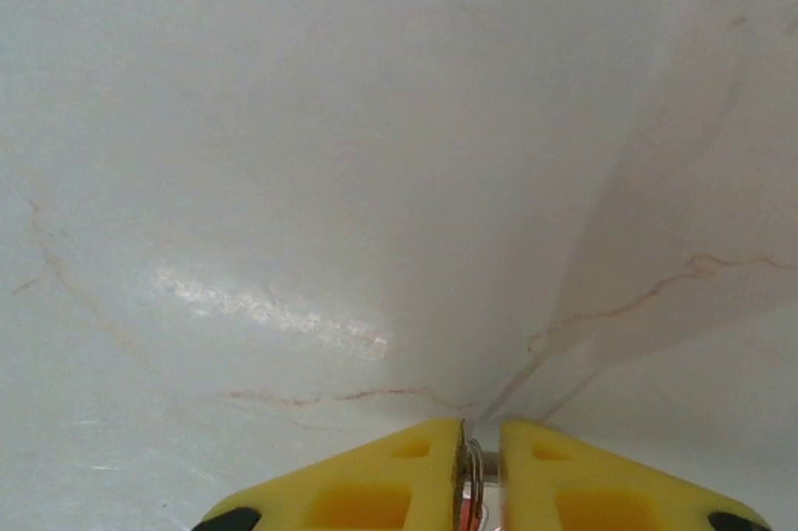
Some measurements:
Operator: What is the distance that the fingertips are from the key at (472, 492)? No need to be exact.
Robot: 0.02 m.
